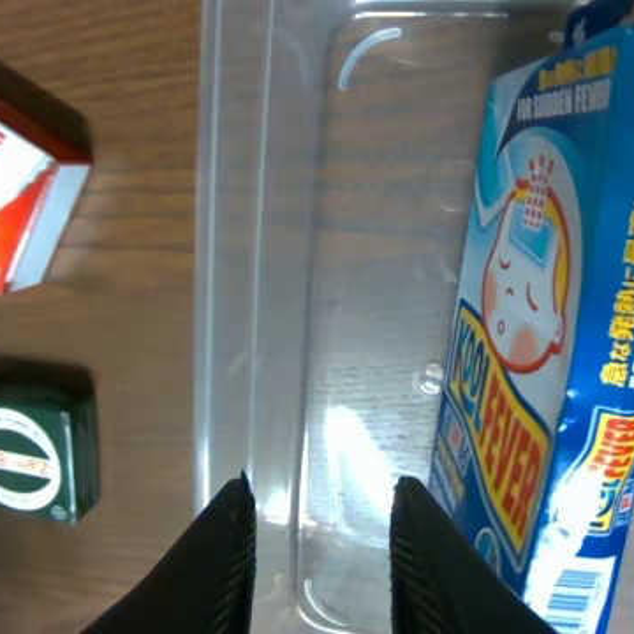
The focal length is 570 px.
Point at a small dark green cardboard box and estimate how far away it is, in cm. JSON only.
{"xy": [29, 423], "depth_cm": 27.3}
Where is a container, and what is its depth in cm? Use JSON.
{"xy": [340, 94], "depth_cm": 23.1}
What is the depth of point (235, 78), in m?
0.24
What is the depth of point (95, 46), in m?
0.25
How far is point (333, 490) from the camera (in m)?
0.28
